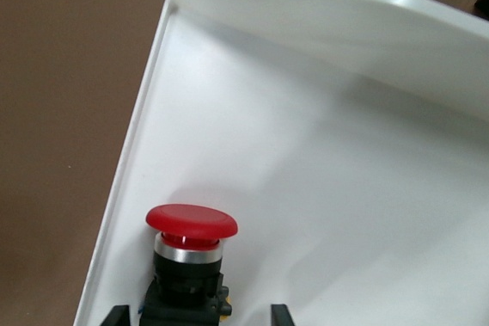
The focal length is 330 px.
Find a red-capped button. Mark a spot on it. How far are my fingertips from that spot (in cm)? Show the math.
Where the fingertips would meet: pixel (200, 317), depth ≈ 16.4 cm
Red-capped button: pixel (188, 225), depth ≈ 12.7 cm
Forward = object depth - fingertip depth = 12.7 - 16.4 = -3.7 cm
Right of the fingertips ≈ -0.2 cm
Down from the fingertips ≈ -4.9 cm
Straight-line distance = √(forward² + right² + down²) = √((-3.7)² + (-0.2)² + (-4.9)²) = 6.1 cm
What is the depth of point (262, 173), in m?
0.161
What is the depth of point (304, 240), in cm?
16.7
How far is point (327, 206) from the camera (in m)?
0.165
